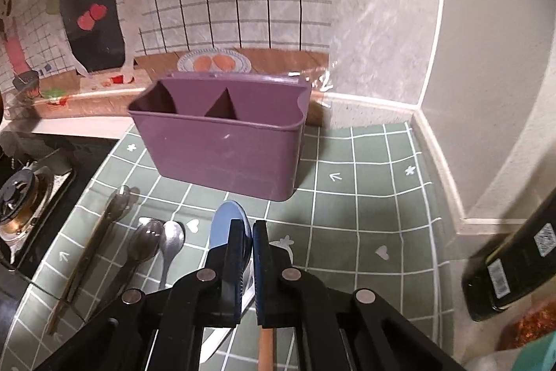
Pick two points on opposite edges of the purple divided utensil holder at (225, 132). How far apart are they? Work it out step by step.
Real size ≈ 13.2 cm
Edges: (204, 185), (224, 73)
Size in pixels = √((224 - 204)² + (185 - 73)²) = 114 px
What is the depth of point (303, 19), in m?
0.26
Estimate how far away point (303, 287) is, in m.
0.07
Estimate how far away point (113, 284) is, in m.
0.20
